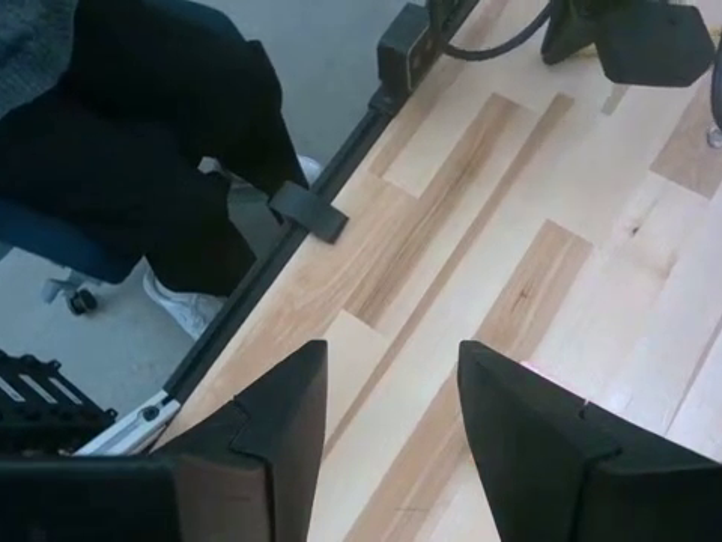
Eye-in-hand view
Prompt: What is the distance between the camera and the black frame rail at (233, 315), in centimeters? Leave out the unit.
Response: 36.0

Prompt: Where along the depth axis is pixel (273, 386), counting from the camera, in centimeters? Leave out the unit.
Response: 8.0

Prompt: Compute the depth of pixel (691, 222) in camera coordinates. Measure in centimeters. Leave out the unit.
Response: 35.3

